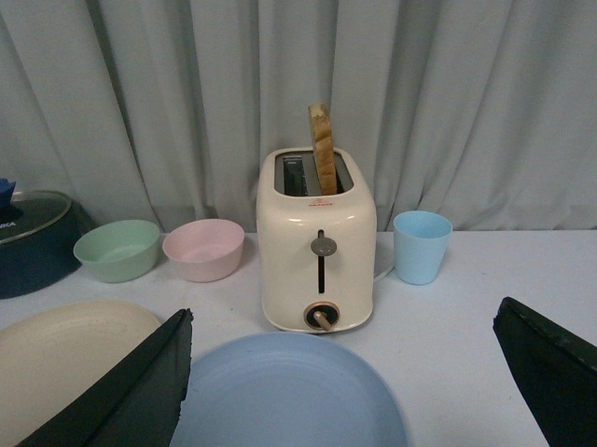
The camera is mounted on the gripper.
### Tapping the blue cup on its left edge sends it which way, toward the centre or away from the centre of the image?
away from the centre

### Which edge of the image, right or left, is the gripper closer to than the blue cup is?
left

